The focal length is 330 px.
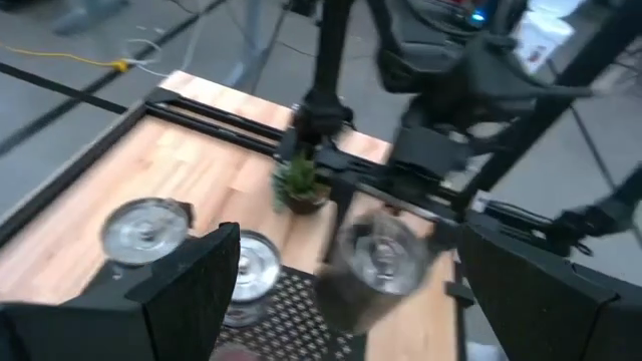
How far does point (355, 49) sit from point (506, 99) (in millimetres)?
3127

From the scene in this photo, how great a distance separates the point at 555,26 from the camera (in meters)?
3.265

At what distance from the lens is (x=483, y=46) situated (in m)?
0.275

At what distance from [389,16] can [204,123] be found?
50.3 centimetres

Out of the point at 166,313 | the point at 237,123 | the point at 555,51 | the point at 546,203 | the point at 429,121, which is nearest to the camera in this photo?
the point at 166,313

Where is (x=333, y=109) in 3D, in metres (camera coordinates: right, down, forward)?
(0.019, -0.142, 0.625)

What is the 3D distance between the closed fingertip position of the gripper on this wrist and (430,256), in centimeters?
20.1

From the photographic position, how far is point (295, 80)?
2580mm

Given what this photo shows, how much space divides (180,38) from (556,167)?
10.552 feet

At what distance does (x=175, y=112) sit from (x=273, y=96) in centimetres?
171.4

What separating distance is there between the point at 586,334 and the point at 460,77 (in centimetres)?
25.5

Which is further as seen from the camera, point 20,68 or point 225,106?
point 20,68

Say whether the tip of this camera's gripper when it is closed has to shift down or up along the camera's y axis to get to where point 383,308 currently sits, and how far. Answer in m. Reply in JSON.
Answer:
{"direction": "down", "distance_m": 0.085}

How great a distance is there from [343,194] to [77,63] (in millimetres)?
2552

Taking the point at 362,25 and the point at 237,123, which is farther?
the point at 362,25

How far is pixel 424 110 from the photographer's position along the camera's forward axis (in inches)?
13.00

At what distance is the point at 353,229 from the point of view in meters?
0.286

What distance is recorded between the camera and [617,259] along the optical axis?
2012mm

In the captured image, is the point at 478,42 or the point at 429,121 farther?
the point at 429,121

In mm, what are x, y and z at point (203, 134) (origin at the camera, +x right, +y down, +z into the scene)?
(-271, -110, 728)

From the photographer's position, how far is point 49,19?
233.1cm

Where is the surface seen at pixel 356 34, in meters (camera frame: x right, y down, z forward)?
(0.343, -1.553, 3.368)

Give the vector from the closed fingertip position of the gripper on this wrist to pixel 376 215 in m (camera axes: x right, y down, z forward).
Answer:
(0.037, 0.009, 0.181)

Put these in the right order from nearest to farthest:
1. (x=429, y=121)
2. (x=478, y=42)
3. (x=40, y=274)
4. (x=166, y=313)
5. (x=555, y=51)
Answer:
(x=166, y=313)
(x=478, y=42)
(x=429, y=121)
(x=40, y=274)
(x=555, y=51)

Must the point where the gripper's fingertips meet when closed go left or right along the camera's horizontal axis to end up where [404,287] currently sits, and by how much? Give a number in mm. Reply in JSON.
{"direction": "right", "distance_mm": 55}

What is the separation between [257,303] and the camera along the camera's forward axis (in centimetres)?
31.0

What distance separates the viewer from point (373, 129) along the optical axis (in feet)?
7.799
